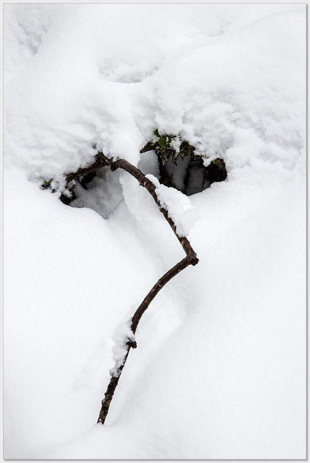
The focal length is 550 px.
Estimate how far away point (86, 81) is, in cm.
158.3
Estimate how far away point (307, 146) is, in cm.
143.7
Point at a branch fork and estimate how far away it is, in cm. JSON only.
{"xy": [158, 285], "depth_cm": 128.5}
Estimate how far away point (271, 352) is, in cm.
120.6
